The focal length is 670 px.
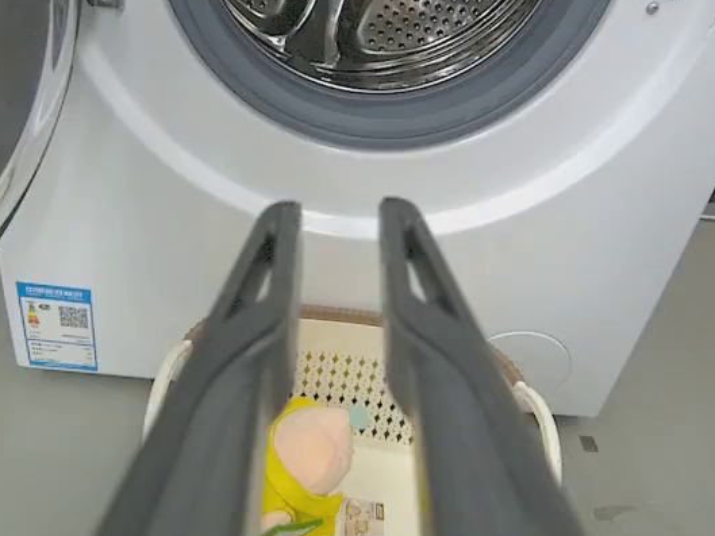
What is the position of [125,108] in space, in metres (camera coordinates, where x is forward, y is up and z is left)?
(0.504, 0.125, 0.184)

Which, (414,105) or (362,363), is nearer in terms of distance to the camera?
(414,105)

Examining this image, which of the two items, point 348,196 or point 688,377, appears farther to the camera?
point 688,377

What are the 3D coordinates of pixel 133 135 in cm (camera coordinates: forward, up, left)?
(51.1, 10.4, 17.9)

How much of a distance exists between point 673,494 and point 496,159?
41.7 centimetres

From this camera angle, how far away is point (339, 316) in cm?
62.0

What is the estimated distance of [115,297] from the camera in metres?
0.615

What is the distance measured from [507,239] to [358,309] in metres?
0.152

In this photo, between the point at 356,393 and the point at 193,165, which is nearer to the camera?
the point at 193,165

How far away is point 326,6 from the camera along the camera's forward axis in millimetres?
818

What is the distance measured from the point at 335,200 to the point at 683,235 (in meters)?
0.306

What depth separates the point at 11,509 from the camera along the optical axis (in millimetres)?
595

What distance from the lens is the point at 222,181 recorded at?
0.553 meters

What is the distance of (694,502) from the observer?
2.309 ft

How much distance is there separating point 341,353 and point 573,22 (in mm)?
357

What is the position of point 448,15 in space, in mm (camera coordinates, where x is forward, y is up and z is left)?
(765, 305, -108)

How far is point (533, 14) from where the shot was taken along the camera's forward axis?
0.498m

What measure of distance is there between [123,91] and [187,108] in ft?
0.165

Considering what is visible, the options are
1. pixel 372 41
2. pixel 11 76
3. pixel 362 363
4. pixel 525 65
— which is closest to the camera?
pixel 11 76

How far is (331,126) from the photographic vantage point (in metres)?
0.532

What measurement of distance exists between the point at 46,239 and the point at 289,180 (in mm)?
220

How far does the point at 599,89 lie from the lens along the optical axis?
0.511m

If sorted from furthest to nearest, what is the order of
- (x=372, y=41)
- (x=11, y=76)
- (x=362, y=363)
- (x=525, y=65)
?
(x=372, y=41), (x=362, y=363), (x=525, y=65), (x=11, y=76)
